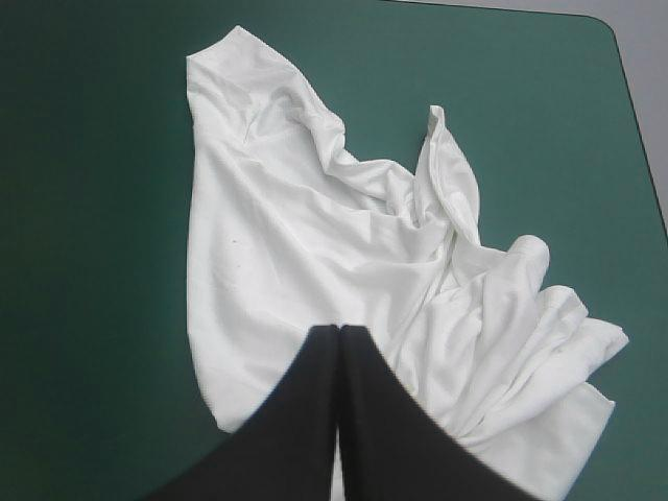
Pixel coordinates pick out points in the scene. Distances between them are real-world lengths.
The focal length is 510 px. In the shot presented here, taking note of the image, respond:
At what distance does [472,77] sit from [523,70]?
6.1 cm

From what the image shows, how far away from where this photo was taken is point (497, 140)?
1.725 ft

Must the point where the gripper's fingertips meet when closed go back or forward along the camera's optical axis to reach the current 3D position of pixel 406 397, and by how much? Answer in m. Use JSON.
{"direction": "back", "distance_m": 0.035}

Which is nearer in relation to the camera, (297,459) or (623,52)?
(297,459)

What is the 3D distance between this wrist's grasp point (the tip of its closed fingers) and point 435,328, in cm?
30.2

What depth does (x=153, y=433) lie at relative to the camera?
37.4cm

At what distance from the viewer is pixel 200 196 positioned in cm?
47.5

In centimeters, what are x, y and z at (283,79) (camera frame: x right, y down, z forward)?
(-5.1, -14.9, 52.6)

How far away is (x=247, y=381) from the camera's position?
38.3 centimetres

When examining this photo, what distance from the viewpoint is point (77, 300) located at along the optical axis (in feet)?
1.386

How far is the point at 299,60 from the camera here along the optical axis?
1.878ft

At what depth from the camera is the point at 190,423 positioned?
0.379 m

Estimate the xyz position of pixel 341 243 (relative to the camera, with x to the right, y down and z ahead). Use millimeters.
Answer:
(7, 16, 459)

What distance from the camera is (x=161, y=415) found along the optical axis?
381 millimetres

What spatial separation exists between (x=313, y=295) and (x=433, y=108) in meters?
0.233

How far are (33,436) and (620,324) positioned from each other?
462 mm

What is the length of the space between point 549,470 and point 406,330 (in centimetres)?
13.9

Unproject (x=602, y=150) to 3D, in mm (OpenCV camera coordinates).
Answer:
(272, -76, 525)

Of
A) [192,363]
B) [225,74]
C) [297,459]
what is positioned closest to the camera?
[297,459]

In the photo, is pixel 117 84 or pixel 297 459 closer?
pixel 297 459

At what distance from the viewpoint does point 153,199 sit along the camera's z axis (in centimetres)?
47.4

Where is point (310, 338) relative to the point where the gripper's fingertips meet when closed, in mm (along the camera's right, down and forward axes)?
(-6, -8, -13)

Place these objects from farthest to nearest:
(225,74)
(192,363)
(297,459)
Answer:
(225,74) > (192,363) > (297,459)

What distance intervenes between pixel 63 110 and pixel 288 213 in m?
0.257

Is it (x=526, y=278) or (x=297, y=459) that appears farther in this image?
(x=526, y=278)

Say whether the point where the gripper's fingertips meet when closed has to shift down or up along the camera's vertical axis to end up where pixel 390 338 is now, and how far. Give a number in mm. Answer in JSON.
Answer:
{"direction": "down", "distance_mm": 59}

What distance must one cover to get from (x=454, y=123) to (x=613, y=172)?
6.33 inches
